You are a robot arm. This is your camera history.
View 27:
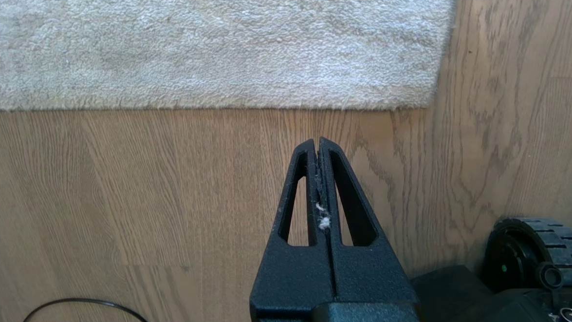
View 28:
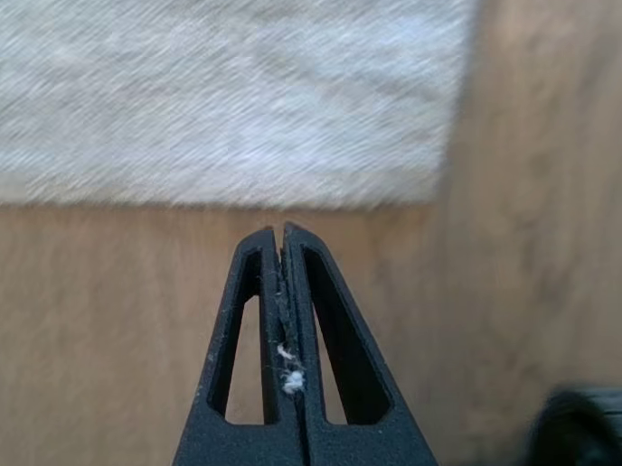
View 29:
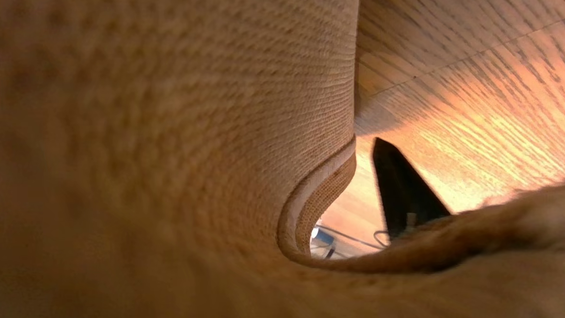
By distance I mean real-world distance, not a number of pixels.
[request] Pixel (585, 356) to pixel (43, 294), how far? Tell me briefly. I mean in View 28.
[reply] About 18.9 inches apart.
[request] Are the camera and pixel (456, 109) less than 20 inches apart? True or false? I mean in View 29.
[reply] True.
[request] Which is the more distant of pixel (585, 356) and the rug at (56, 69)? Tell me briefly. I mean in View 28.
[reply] Pixel (585, 356), I'd say.
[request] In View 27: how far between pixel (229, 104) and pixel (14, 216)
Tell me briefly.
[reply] 16.7 inches
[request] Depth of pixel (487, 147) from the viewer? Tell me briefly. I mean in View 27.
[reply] Approximately 17.7 inches.
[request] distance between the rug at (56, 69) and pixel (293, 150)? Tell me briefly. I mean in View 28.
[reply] Just about 6.9 inches.
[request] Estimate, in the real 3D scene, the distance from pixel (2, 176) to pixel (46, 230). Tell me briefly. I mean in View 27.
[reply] It's about 4.2 inches.
